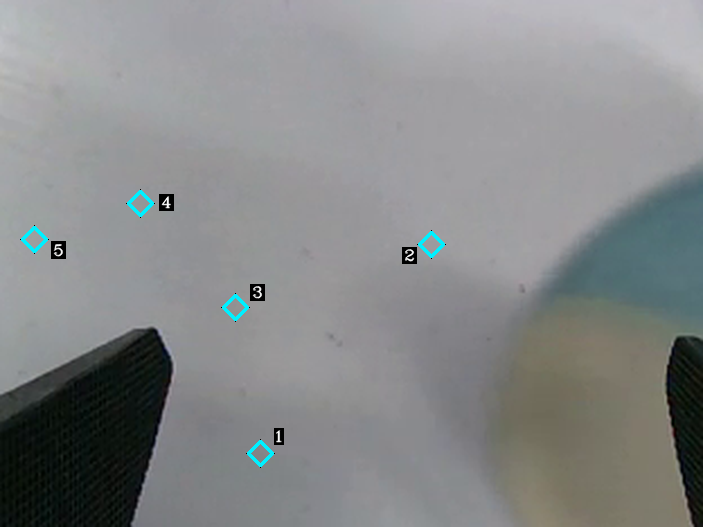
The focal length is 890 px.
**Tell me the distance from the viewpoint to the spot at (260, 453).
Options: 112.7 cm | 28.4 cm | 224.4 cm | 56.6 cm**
28.4 cm

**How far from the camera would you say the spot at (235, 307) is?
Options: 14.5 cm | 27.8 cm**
27.8 cm

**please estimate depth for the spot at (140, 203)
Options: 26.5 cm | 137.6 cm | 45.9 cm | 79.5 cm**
26.5 cm

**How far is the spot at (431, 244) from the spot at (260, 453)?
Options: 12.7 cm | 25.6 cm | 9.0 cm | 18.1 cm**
9.0 cm

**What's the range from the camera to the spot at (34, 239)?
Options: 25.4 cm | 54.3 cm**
25.4 cm

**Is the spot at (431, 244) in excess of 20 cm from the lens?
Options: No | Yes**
Yes

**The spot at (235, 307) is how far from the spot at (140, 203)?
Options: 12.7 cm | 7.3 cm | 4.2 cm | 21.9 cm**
4.2 cm

